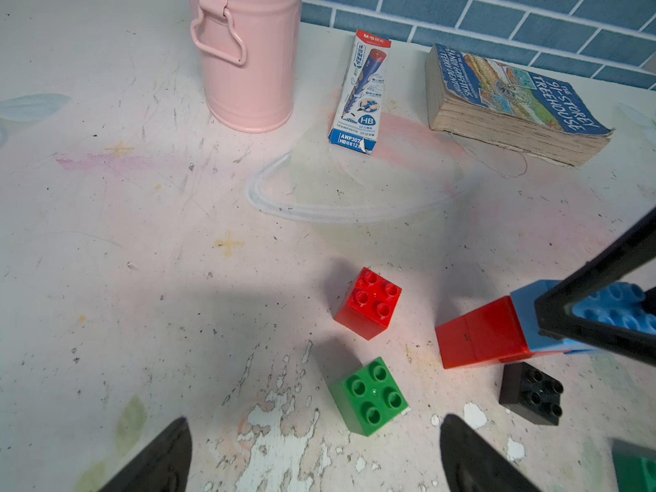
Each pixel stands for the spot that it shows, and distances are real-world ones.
* **Euclidean the spot at (x=244, y=137)–the spot at (x=175, y=132):** 67mm
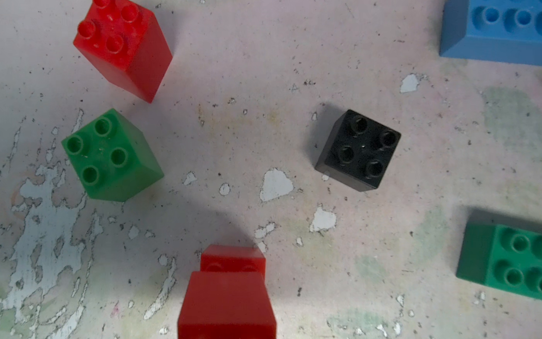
* **Euclidean the spot at (x=388, y=213)–the spot at (x=394, y=284):** 39mm
